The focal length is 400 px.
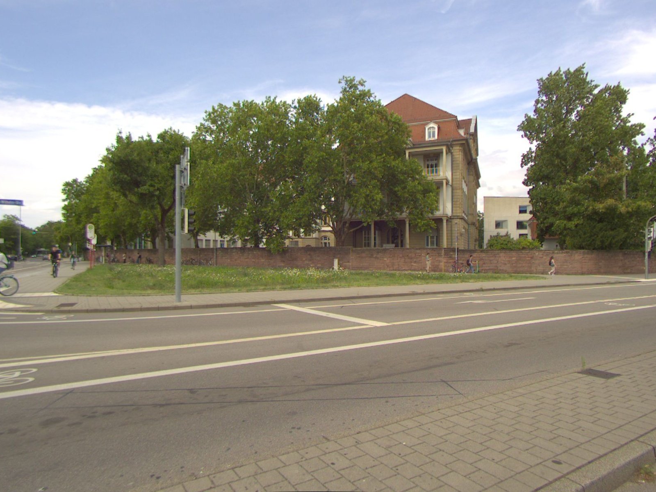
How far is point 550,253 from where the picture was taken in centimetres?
3847

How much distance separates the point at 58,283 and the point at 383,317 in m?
14.5

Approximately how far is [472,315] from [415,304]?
283 cm

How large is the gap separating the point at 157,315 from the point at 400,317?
256 inches

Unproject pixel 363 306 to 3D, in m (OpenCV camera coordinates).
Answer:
(1.12, 1.86, 12.91)

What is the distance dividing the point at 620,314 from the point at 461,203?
45.1 meters

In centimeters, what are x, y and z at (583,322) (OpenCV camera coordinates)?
(590, 169, 942)

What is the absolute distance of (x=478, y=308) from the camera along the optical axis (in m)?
12.1

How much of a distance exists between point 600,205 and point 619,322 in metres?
33.8

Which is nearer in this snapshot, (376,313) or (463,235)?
(376,313)

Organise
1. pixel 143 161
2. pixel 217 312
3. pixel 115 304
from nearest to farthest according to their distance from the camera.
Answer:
pixel 217 312
pixel 115 304
pixel 143 161

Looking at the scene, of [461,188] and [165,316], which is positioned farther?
[461,188]

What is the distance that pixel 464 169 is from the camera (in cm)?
6035

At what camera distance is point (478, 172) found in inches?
2888

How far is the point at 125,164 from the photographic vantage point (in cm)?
2760

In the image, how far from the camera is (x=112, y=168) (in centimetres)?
2714

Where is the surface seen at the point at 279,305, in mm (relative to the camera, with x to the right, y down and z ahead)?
(-1611, 1866, 13159)

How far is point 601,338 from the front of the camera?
7403mm

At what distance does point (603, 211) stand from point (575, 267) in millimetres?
5636

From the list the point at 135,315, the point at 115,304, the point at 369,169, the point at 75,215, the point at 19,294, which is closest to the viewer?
the point at 135,315

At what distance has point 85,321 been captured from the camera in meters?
9.92

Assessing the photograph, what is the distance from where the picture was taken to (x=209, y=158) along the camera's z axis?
4252cm

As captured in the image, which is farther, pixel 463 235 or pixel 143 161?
pixel 463 235
